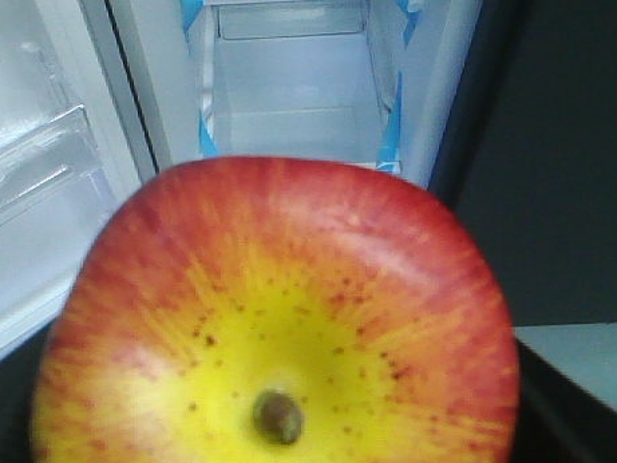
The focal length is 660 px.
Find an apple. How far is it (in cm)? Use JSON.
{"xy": [277, 336], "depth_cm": 8.6}
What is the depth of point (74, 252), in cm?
79.7
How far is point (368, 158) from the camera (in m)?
1.209
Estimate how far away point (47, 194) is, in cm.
58.5
